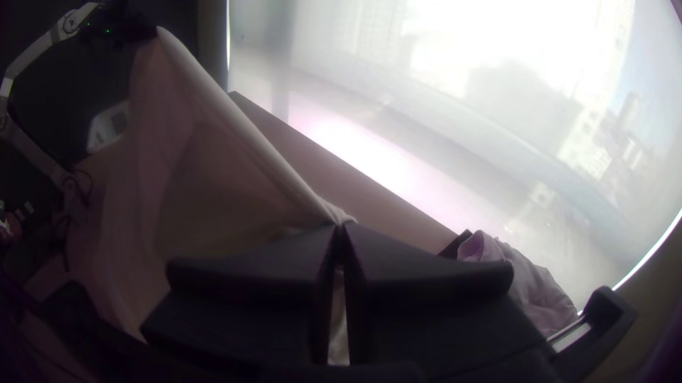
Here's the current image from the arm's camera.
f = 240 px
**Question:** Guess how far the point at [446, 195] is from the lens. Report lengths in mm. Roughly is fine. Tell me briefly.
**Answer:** It's about 611 mm away.

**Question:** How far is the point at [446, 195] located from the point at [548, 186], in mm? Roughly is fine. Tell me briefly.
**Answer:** Approximately 281 mm.

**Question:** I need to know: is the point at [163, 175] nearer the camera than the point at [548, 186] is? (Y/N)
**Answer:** Y.

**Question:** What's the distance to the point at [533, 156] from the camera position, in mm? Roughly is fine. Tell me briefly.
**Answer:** About 416 mm from the camera.

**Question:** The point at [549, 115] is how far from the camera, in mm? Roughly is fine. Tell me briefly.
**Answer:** Roughly 359 mm from the viewpoint.

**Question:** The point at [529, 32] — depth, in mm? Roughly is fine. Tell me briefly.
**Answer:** Depth: 319 mm.

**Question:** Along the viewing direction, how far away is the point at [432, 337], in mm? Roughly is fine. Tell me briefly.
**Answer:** The camera is 31 mm from the point at [432, 337].

